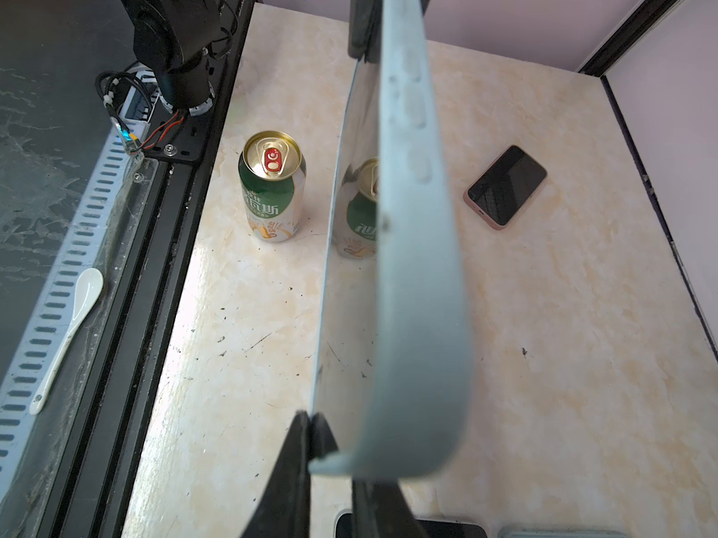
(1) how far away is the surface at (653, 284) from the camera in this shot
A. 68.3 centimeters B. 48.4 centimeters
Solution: B
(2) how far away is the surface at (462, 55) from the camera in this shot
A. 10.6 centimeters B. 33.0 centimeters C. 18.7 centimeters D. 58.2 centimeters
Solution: D
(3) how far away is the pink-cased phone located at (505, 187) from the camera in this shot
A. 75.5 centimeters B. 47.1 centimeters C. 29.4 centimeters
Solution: B
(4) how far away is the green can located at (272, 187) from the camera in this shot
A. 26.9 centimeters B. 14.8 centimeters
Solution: A
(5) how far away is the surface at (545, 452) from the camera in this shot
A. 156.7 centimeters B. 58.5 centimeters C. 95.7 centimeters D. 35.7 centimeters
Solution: D
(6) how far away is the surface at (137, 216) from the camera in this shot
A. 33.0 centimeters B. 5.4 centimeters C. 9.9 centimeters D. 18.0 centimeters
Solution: A
